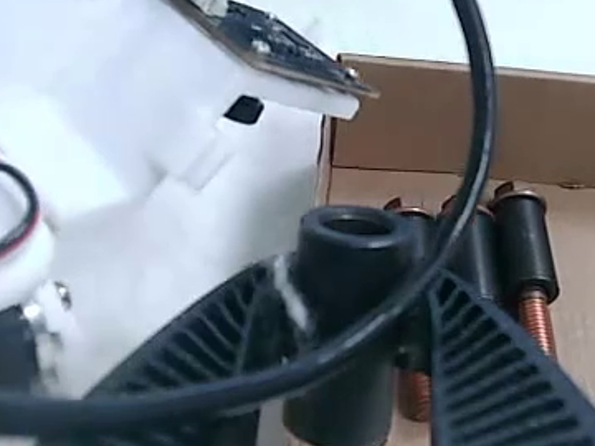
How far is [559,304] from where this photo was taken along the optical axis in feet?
0.775

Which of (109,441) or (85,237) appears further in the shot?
(85,237)

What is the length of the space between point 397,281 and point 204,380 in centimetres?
3.5

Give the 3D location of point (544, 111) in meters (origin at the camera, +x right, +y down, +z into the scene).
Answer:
(0.085, -0.038, 0.248)

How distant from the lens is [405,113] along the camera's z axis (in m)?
0.256

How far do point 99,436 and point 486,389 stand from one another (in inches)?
1.86

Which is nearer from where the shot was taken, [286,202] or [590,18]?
[286,202]

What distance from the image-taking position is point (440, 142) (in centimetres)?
26.4

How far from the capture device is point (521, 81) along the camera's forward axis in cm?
24.1

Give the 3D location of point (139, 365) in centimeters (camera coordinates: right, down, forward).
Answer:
(-2.1, 1.9, 10.6)

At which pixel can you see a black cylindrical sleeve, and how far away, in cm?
(351, 245), 11.9 cm

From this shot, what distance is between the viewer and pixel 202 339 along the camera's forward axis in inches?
4.50

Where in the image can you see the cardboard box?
(557,123)

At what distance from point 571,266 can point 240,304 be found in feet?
0.529

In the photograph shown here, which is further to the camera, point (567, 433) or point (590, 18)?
point (590, 18)

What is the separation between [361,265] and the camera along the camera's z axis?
11.9 centimetres

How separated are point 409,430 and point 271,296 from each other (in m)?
0.102

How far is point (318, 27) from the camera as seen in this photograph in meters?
0.338

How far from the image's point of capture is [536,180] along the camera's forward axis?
0.272m
